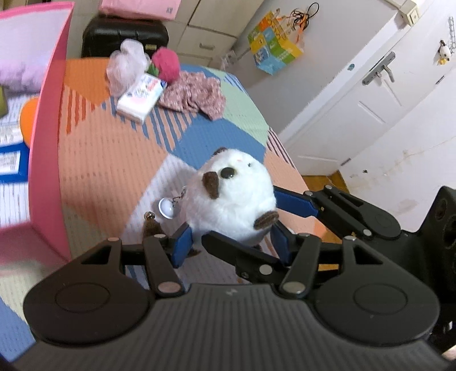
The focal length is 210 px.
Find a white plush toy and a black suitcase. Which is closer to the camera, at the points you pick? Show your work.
White plush toy: at (228, 199), depth: about 12.8 cm
Black suitcase: at (103, 36), depth: about 53.7 cm
Depths: 12.8 < 53.7
Answer: white plush toy
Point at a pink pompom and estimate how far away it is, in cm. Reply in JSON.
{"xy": [165, 59], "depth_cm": 25.8}
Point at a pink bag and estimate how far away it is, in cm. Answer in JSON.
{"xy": [133, 9], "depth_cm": 54.2}
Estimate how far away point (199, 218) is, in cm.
13.1
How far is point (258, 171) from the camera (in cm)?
14.3
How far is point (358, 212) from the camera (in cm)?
15.0
